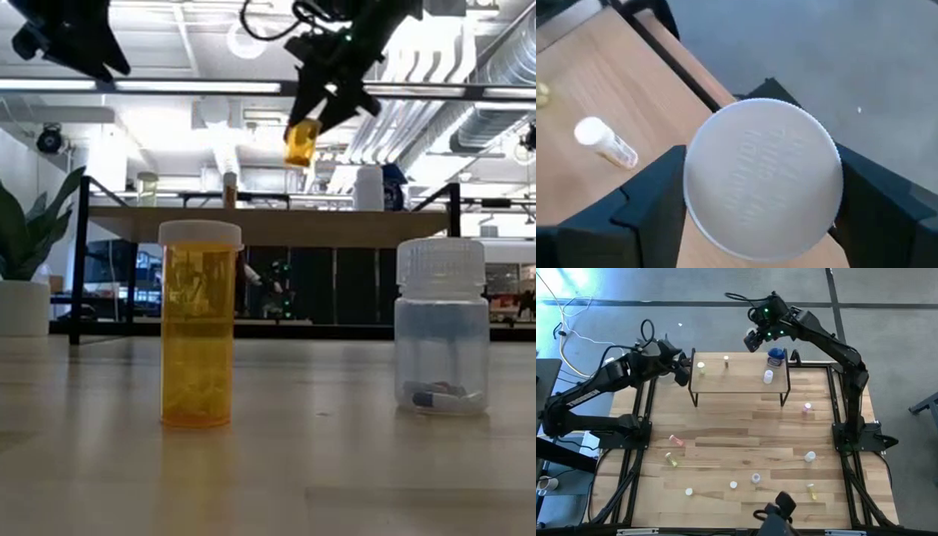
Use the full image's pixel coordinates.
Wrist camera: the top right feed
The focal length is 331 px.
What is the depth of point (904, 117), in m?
1.276
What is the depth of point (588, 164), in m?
0.265
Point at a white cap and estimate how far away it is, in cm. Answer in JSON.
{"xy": [763, 176], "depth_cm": 9.5}
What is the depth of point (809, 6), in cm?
151.8
